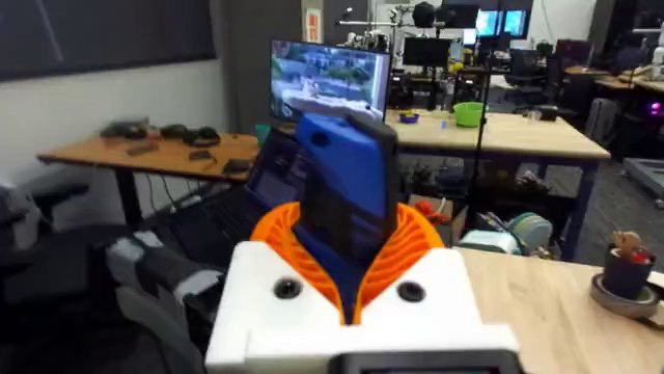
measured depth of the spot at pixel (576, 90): 4.78 metres.
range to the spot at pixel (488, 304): 0.71 metres.
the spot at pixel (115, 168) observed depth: 1.73 metres.
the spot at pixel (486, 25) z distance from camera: 6.34 metres.
